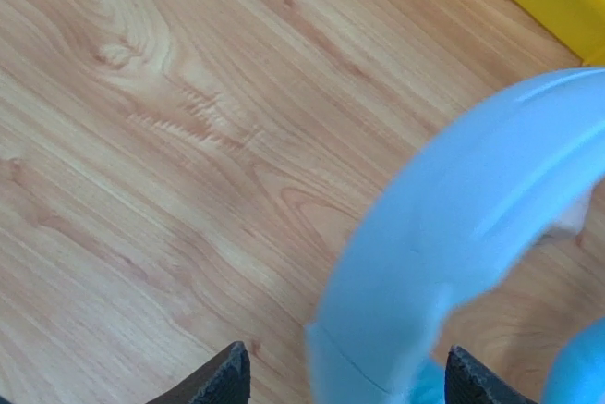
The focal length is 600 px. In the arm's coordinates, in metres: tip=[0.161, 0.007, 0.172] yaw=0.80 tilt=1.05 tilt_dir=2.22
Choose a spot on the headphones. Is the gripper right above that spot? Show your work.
Headphones: pixel (604, 136)
Where the gripper would land: (265, 371)
Offset right in the image ≈ 0.070 m
Offset up in the image ≈ 0.063 m
Image right, in the arm's axes = (cos(yaw), sin(yaw)) = (cos(0.80), sin(0.80)) = (0.697, 0.717)
Image up, in the arm's axes = (-sin(yaw), cos(yaw)) = (-0.717, 0.697)
Move = offset right × image right + offset up × image up = 0.070 × (0.697, 0.717) + 0.063 × (-0.717, 0.697) = (0.004, 0.094) m
Goal = tip + move = (0.161, 0.007) + (0.004, 0.094) = (0.165, 0.101) m
Length of the move = √(0.004² + 0.094²) = 0.094 m
Lined up (within 0.02 m)? 0.094 ≥ 0.02, so no
